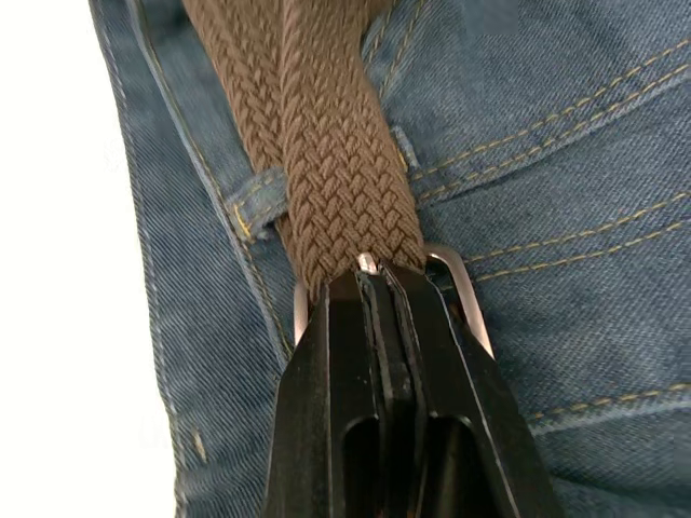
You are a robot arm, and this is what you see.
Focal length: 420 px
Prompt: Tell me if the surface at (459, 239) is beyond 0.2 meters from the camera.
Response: No.

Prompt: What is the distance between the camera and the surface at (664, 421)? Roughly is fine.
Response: It's roughly 0.07 meters from the lens.

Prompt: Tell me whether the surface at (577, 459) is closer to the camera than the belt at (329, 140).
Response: Yes.

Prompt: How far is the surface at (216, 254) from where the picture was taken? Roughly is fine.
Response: Around 0.12 meters.

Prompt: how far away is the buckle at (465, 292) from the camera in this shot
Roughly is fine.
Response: Somewhere near 0.09 meters.

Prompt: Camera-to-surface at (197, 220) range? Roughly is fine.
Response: Roughly 0.12 meters.

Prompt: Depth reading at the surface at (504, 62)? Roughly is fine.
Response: Maybe 0.11 meters.

